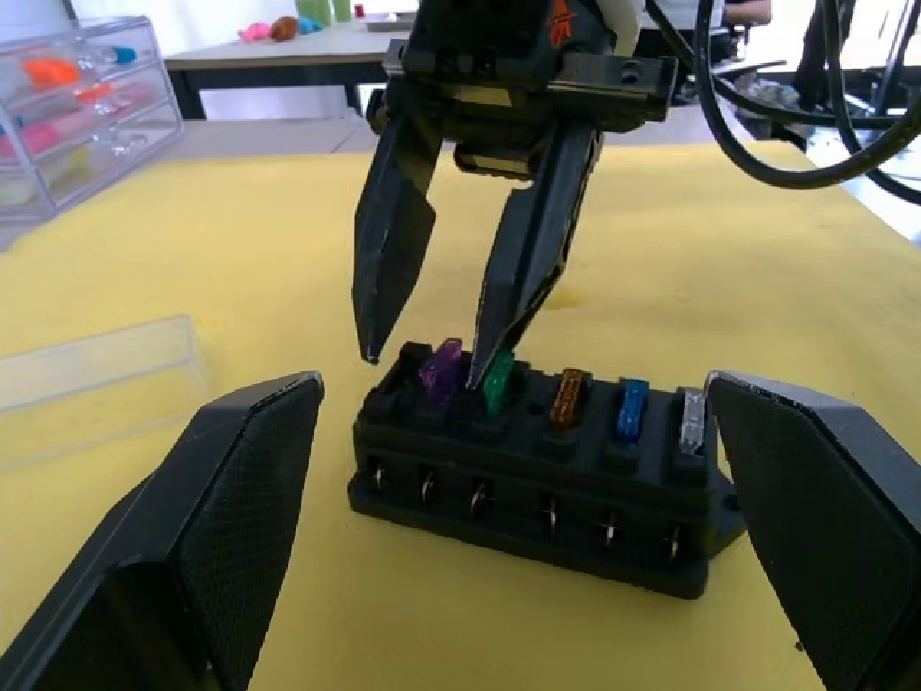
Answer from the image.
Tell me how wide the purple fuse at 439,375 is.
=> 12 mm.
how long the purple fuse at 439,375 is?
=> 17 mm.
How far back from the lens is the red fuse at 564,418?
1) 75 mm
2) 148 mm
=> 2) 148 mm
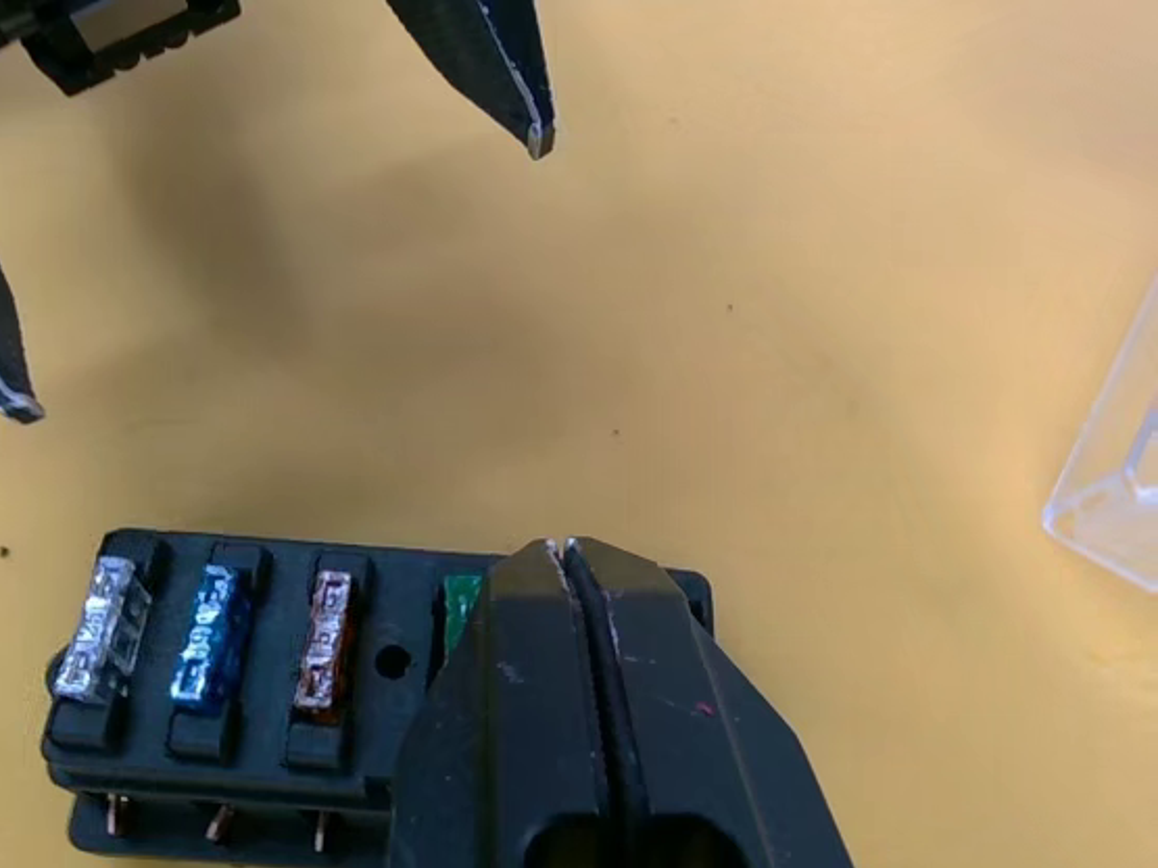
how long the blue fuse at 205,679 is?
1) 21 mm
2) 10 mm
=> 1) 21 mm
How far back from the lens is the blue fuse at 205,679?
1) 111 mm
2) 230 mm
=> 1) 111 mm
